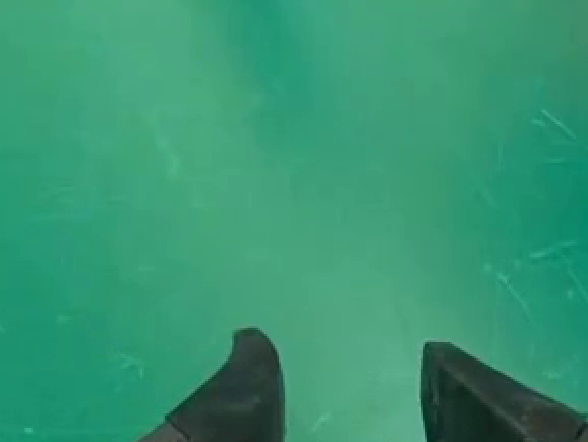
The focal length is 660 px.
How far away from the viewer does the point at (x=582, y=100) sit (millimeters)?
Around 264 mm
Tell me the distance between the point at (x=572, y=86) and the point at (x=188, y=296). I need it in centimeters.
Around 17.4 cm
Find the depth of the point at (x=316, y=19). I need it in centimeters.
Around 29.2 cm
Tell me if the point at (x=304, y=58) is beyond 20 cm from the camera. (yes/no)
Yes
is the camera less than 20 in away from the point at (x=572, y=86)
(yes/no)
Yes
